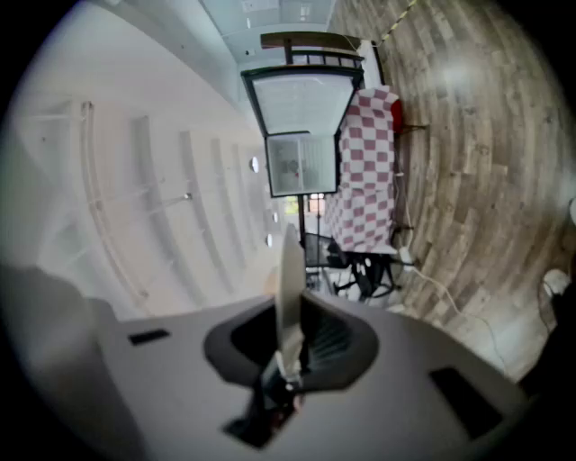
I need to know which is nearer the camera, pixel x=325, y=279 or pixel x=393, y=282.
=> I'd say pixel x=393, y=282.
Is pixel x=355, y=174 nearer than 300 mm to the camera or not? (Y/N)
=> N
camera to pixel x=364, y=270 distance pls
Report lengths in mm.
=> Pixel x=364, y=270 sits about 1077 mm away.
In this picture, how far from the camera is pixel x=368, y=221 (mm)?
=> That's 860 mm.
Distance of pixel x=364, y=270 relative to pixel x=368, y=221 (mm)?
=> They're about 483 mm apart.
